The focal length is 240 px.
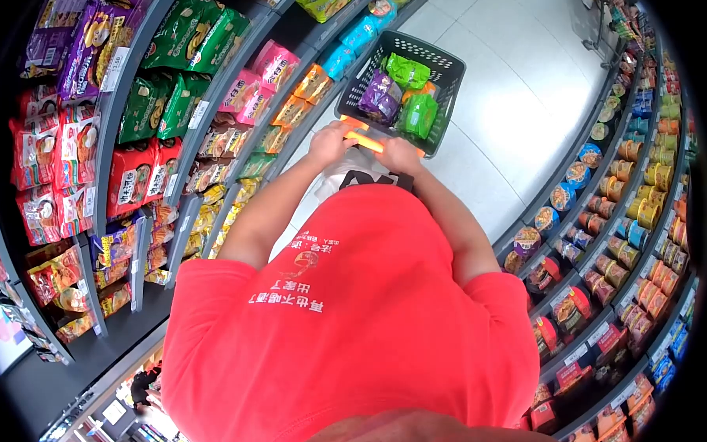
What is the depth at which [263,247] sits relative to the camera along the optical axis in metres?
0.368

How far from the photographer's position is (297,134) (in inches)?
51.36

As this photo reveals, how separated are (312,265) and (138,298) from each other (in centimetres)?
130.0

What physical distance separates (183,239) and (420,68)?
137.3 cm

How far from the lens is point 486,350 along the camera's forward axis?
0.189 m

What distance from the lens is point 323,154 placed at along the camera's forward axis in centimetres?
49.9

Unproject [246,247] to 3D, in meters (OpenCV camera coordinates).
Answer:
(-0.159, 0.040, 0.333)

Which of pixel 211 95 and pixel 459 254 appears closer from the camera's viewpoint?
pixel 459 254

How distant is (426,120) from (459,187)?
53.4cm

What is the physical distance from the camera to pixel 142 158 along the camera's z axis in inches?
19.13

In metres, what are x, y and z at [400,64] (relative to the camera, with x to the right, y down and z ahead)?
(0.213, -0.667, 0.866)

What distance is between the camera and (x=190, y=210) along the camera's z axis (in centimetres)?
91.8

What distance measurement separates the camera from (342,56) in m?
0.996

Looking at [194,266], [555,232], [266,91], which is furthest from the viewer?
[555,232]

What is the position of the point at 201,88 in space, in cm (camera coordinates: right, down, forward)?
(-44.4, -39.8, 53.4)

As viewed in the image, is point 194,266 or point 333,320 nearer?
point 333,320

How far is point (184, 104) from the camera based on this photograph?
0.494 m

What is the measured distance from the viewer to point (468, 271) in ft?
1.143

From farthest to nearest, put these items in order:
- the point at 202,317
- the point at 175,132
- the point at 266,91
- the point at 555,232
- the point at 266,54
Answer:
1. the point at 555,232
2. the point at 266,91
3. the point at 266,54
4. the point at 175,132
5. the point at 202,317

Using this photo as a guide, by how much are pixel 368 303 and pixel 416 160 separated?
1.307ft

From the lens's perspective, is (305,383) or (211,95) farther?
(211,95)

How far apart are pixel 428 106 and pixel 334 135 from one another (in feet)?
2.001

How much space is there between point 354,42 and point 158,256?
1.514 meters
